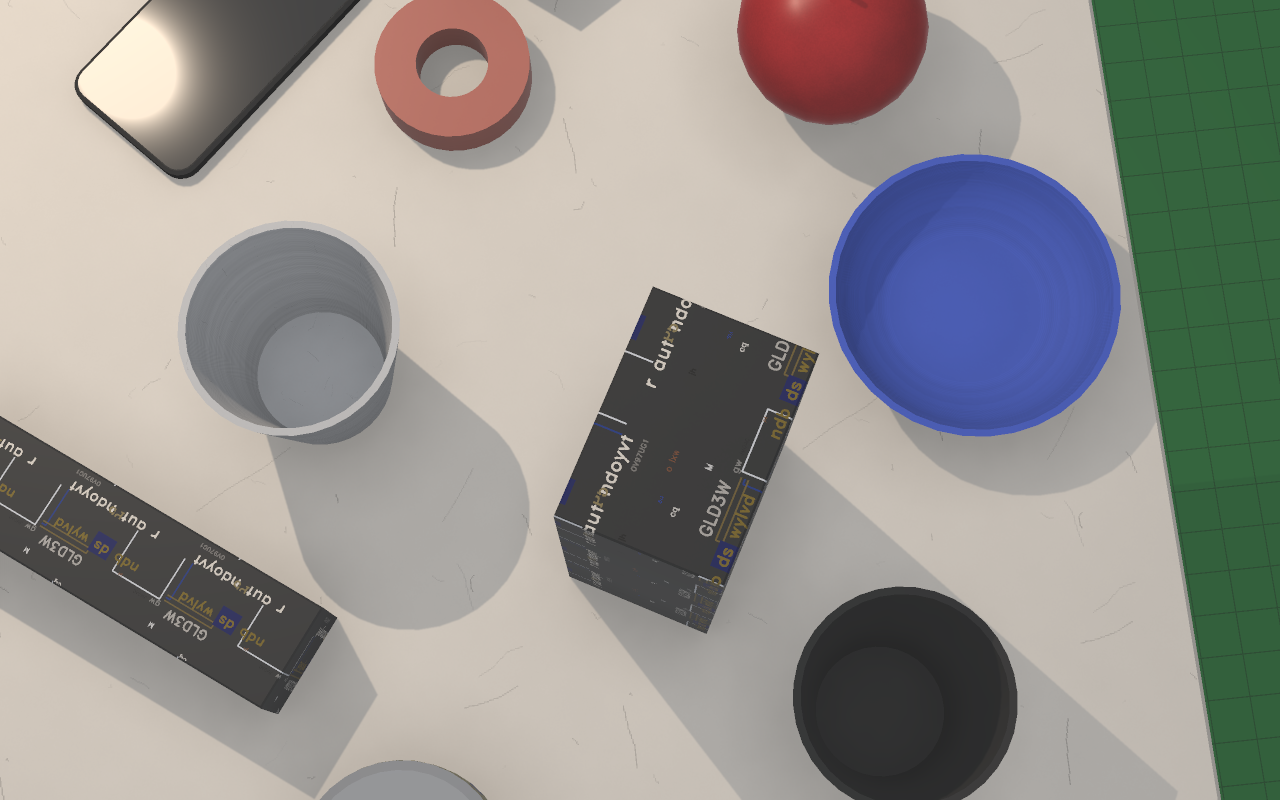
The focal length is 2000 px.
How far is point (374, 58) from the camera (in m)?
0.881
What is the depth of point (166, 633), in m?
0.807
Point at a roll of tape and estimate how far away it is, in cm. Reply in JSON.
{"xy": [472, 108], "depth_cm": 87.6}
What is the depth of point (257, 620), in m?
0.808
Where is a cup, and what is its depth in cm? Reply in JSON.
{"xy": [905, 697], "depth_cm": 83.8}
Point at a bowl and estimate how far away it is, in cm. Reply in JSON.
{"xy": [974, 295], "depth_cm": 87.4}
